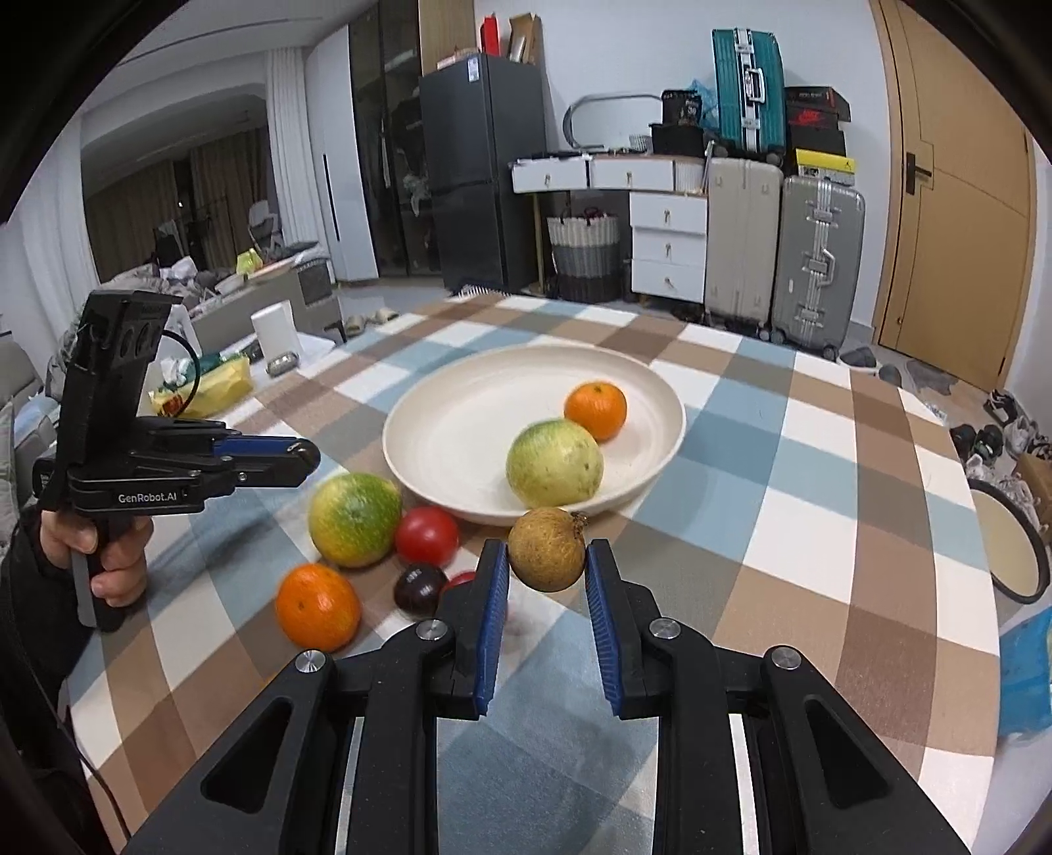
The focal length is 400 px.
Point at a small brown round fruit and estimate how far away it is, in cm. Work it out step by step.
Location: (548, 548)
Endpoints: (546, 508), (546, 592)
Size in the image = 592 − 508 = 84 px
True size ≈ 2.6 cm
Depth = focal length × true size ÷ size in the image = 400 × 2.6 ÷ 84 = 12.4 cm
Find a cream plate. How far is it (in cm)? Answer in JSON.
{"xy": [461, 421], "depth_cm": 29.7}
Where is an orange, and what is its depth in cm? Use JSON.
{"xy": [317, 606], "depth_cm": 14.4}
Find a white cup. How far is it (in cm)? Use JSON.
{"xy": [275, 333], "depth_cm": 66.3}
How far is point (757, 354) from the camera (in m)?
0.370
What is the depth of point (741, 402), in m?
0.302
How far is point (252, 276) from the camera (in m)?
1.044
